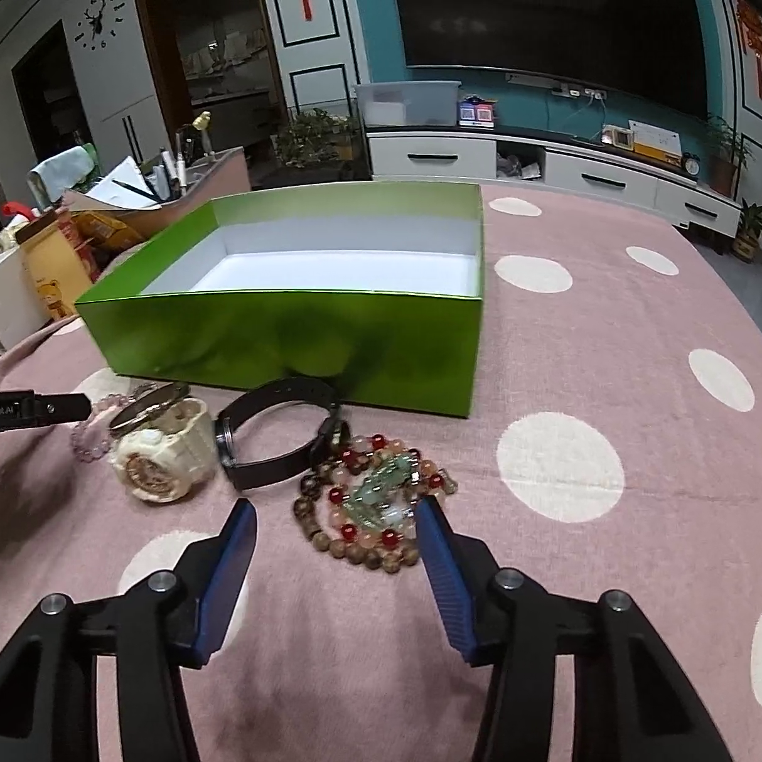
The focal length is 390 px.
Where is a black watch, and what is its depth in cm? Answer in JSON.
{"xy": [295, 389], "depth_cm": 21.8}
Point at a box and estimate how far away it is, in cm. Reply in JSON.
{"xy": [347, 256], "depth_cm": 35.2}
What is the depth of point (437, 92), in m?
1.249
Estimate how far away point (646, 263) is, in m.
0.300
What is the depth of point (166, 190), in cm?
47.2
